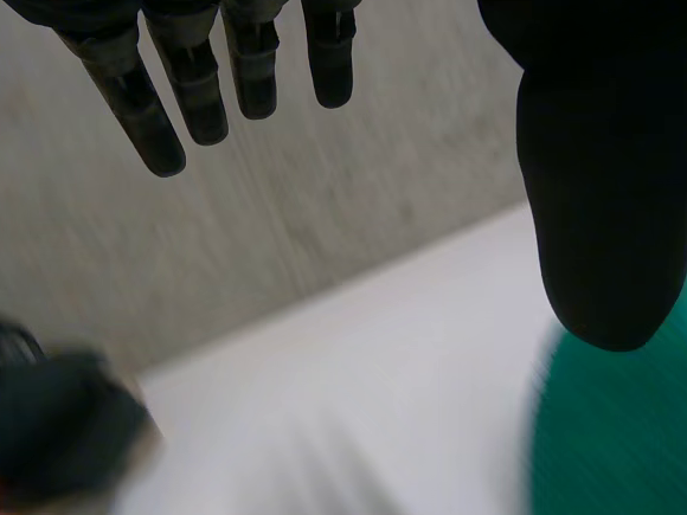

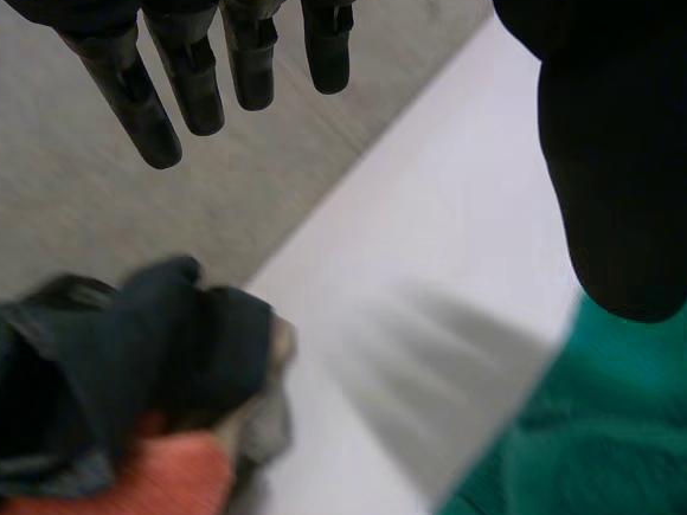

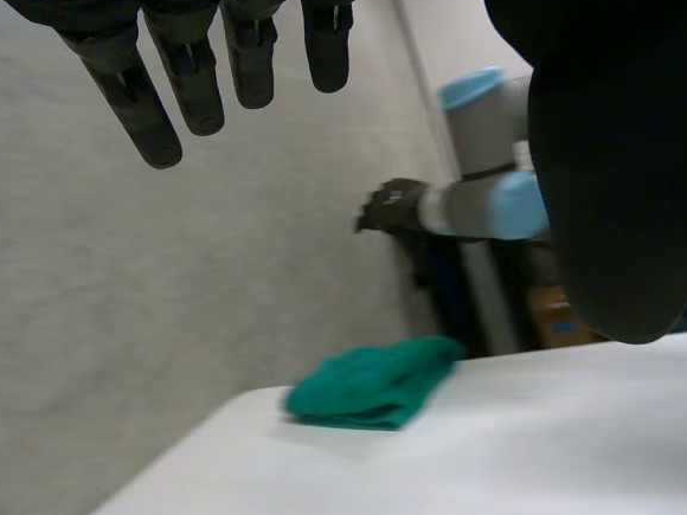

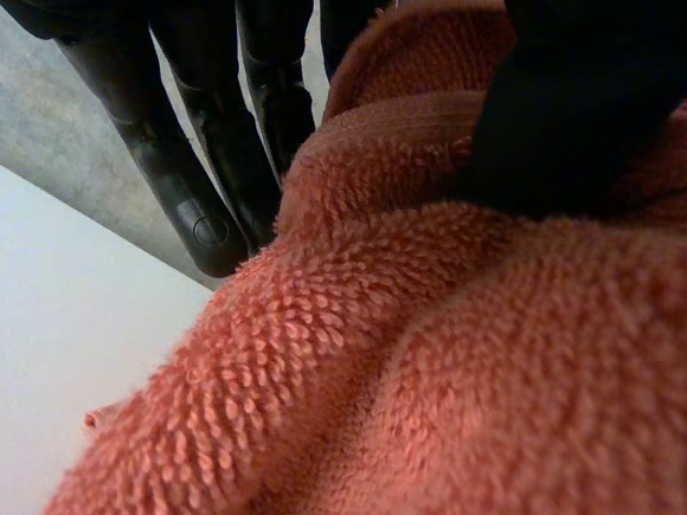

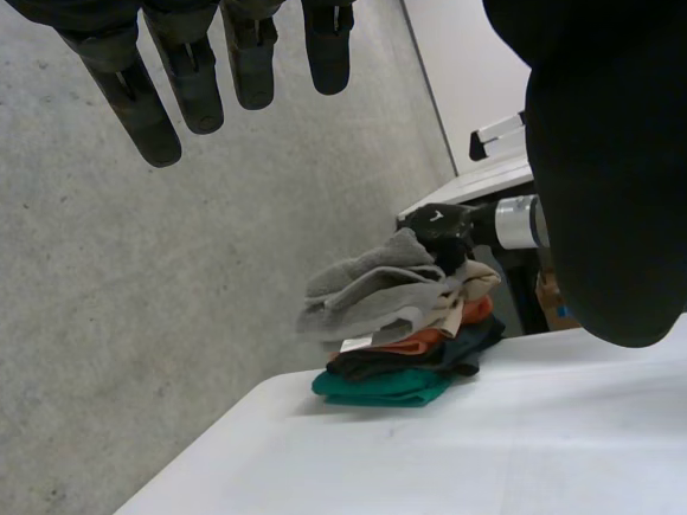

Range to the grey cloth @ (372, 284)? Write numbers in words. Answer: twenty-four inches
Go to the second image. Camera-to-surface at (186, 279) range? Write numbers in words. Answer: twelve inches
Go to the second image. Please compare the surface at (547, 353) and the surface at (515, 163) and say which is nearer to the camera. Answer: the surface at (547, 353)
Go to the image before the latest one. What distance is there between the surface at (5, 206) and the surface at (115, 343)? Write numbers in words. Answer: seven inches
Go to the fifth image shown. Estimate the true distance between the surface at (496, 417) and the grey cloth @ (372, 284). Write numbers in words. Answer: nine inches
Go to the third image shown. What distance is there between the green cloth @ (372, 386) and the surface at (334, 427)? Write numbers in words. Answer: four inches
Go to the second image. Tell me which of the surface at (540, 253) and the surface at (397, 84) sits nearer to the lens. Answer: the surface at (540, 253)
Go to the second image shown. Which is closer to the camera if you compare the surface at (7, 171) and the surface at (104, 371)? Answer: the surface at (104, 371)
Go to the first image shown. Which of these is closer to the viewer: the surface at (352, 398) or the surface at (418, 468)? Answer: the surface at (418, 468)
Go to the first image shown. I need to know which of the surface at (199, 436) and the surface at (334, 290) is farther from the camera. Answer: the surface at (334, 290)
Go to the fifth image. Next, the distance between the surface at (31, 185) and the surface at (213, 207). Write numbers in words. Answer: fourteen inches
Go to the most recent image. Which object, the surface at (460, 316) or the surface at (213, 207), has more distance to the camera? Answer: the surface at (213, 207)
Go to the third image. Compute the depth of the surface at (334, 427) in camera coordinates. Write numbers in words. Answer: twenty-five inches
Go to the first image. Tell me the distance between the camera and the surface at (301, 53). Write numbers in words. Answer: twenty-seven inches
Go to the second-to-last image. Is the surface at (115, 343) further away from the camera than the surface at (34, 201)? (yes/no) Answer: no
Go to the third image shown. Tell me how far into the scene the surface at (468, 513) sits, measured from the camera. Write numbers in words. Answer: sixteen inches
